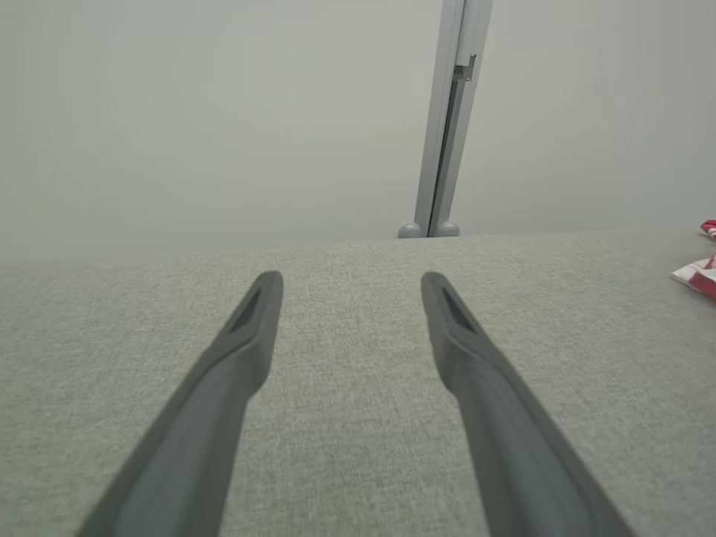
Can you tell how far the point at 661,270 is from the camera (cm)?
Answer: About 28.3 cm from the camera.
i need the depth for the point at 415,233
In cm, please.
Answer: It's roughly 63.6 cm from the lens.
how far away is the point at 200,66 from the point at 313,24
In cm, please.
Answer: About 15.6 cm.
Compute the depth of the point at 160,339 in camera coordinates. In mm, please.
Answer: About 204 mm.
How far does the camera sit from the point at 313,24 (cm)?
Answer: Estimated at 45.3 cm.
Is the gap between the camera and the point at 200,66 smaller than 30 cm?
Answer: No.
